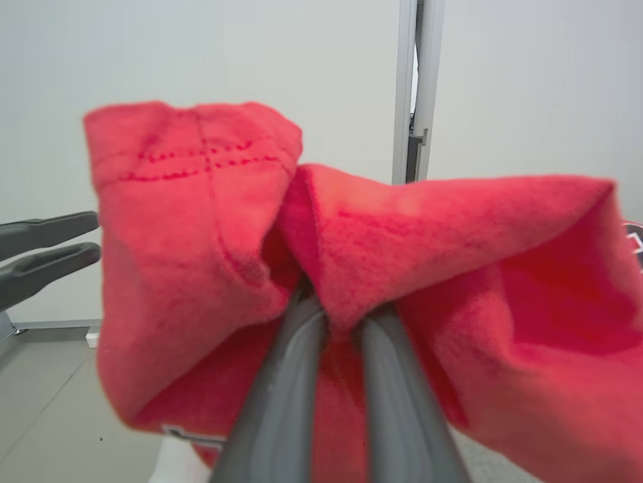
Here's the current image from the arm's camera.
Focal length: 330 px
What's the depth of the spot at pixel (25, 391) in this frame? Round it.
about 0.74 m
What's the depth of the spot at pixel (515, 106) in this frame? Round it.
about 0.63 m
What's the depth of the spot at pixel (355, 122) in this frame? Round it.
about 0.64 m
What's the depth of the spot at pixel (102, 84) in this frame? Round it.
about 0.61 m
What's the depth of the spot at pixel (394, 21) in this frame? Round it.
about 0.57 m
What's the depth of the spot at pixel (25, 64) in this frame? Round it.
about 0.59 m
